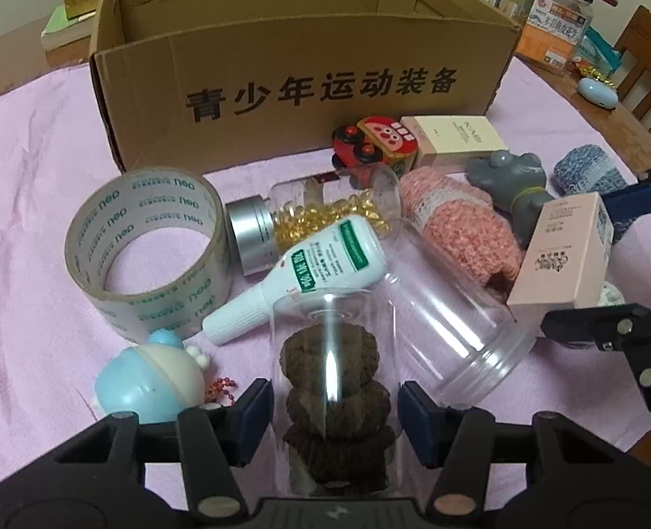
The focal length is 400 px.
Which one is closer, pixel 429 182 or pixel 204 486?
pixel 204 486

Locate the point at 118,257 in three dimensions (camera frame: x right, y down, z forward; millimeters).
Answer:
(-123, -6, 217)

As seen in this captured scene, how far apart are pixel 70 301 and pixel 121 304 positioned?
0.071m

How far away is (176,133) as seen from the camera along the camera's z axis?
223 millimetres

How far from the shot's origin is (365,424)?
121 millimetres

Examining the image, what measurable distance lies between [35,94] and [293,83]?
0.303 m

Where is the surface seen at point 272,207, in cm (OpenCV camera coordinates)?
(-2.6, -2.9, 19.9)

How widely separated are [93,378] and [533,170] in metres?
0.292

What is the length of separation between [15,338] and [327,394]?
0.617 ft

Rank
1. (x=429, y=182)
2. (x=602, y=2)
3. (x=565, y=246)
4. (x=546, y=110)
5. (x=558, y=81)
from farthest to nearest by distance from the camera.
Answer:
1. (x=602, y=2)
2. (x=558, y=81)
3. (x=546, y=110)
4. (x=429, y=182)
5. (x=565, y=246)

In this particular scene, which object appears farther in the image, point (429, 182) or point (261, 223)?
point (429, 182)

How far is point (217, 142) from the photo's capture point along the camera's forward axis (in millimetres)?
242

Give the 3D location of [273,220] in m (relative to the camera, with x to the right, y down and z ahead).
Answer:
(-0.026, -0.022, 0.196)

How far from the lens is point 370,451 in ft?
0.393

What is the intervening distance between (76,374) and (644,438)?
343mm

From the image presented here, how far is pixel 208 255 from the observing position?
0.169 meters

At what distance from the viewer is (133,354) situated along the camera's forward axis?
146 mm

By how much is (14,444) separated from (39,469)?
150mm

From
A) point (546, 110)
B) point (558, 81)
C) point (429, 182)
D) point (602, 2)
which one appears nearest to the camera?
point (429, 182)

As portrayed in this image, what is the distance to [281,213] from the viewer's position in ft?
0.654

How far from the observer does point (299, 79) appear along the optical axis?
0.224 metres

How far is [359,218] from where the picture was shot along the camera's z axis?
172mm

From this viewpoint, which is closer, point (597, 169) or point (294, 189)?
point (294, 189)
